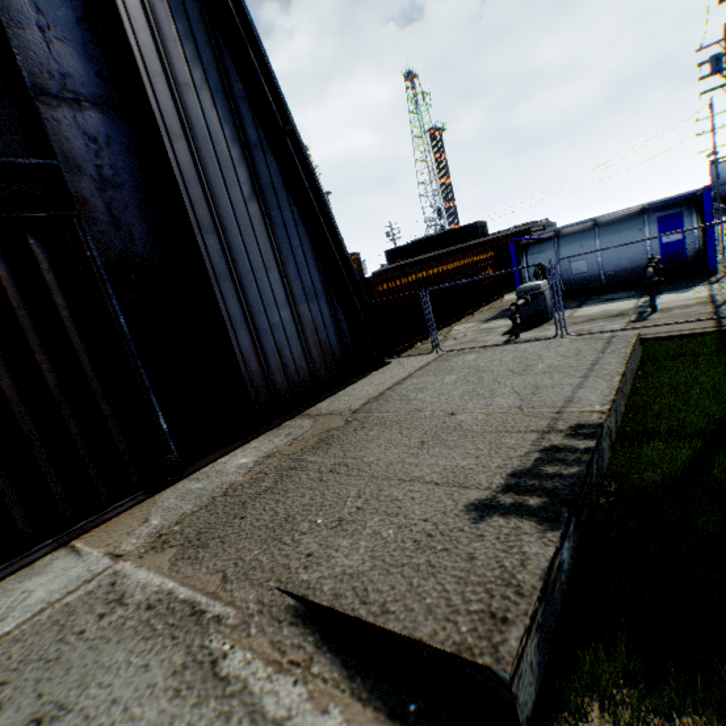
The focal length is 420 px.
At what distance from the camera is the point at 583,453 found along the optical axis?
174 inches

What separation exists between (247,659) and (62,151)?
7.32m

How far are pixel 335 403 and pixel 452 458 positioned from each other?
442cm

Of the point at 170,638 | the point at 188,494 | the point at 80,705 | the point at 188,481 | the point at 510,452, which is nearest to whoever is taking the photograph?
the point at 80,705

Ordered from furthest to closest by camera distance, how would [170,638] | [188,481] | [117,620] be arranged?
1. [188,481]
2. [117,620]
3. [170,638]

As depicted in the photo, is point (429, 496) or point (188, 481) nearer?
point (429, 496)

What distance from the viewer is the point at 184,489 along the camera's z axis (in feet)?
21.5

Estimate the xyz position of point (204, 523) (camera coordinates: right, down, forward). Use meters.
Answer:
(-1.99, 2.02, 5.22)

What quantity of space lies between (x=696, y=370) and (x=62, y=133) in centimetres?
1067

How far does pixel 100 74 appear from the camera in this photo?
7.05 meters

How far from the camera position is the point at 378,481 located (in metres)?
5.07

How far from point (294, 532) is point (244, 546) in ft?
1.80

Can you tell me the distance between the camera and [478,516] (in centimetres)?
384

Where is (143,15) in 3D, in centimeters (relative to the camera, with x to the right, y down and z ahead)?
(-384, -609, 775)

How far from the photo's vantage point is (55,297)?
6.07 m

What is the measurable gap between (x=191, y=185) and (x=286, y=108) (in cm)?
325

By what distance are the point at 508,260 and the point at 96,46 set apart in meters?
25.6

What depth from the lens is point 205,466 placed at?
288 inches

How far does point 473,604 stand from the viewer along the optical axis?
2865 millimetres

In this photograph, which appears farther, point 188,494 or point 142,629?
point 188,494

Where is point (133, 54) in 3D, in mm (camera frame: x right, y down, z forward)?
(-3827, -5130, 7335)

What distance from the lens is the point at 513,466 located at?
4.55 meters

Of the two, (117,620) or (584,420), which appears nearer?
(117,620)
